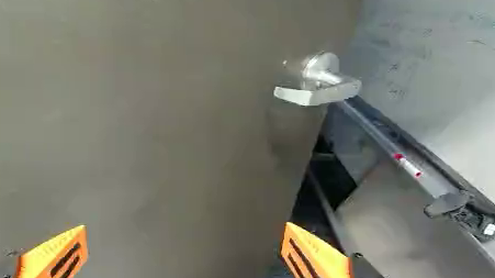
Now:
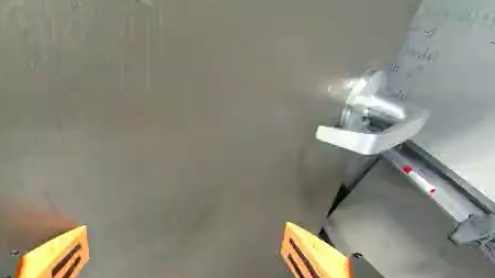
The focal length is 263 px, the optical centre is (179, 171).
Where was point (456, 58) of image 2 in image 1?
[443, 56]
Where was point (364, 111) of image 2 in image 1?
[317, 83]
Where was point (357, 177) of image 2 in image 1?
[361, 176]
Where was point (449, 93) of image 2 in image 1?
[436, 88]
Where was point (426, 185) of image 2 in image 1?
[413, 169]
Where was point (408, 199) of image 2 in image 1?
[406, 190]
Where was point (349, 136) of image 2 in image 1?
[293, 95]
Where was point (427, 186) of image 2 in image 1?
[414, 170]
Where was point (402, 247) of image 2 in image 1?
[398, 236]
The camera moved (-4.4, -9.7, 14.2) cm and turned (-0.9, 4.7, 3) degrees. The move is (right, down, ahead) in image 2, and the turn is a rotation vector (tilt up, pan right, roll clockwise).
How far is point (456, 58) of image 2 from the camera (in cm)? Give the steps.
Same point in image 1: (443, 56)
Lens distortion: too large to triangulate
Depth by eye ~ 73.4 cm
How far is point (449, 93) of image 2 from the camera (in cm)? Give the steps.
Same point in image 1: (436, 88)
Lens distortion: too large to triangulate
Depth by eye ~ 75.5 cm
